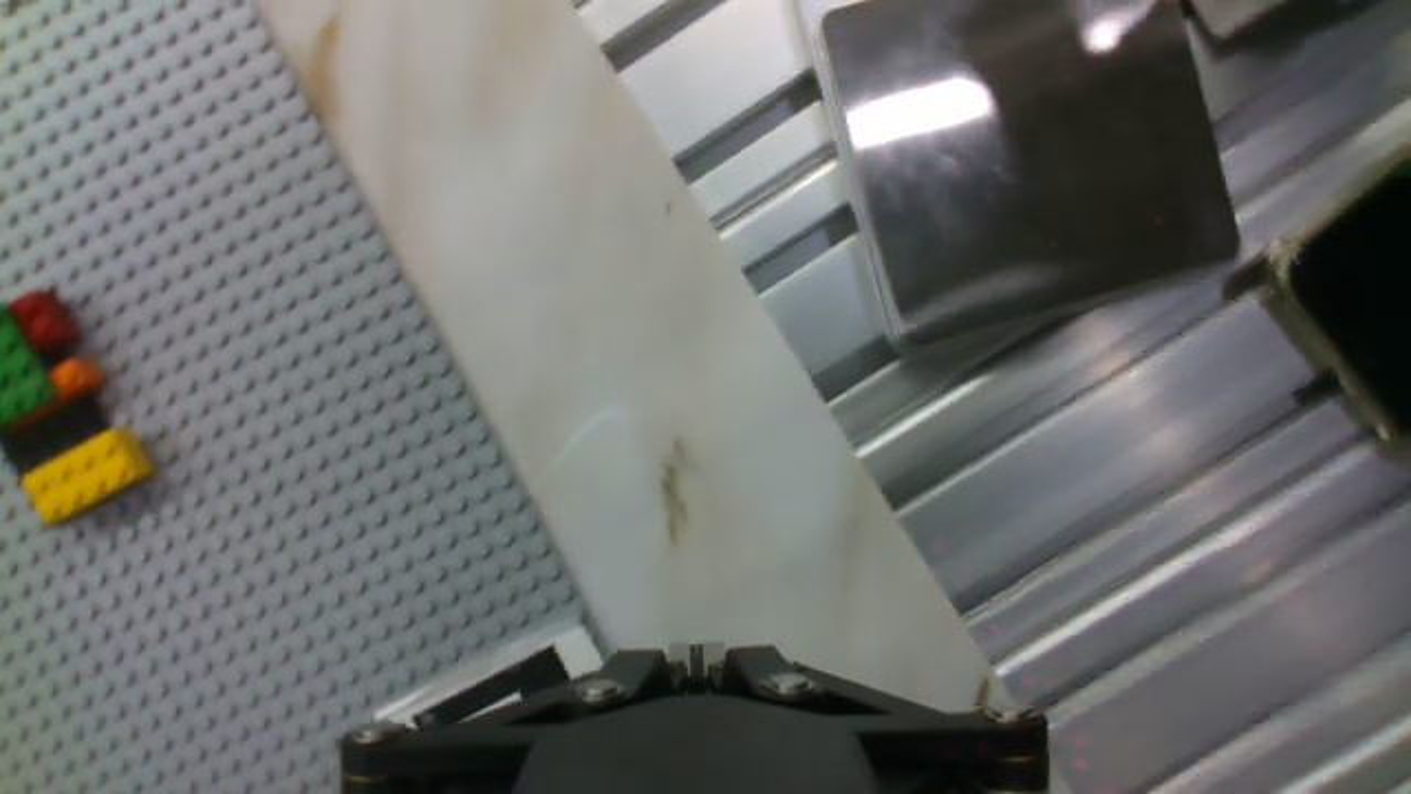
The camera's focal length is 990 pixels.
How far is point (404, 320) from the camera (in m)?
0.308
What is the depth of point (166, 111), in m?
0.306
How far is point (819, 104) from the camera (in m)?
0.304
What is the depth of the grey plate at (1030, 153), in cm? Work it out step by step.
True span ~ 10.2 cm
Opposite edges: (854, 184), (1200, 97)
Span in the image = sqrt((1200 - 854)**2 + (184 - 97)**2) = 357 px
Distance from the camera = focal length * true span / span in the image = 990 * 10.2 / 357 = 28.3 cm
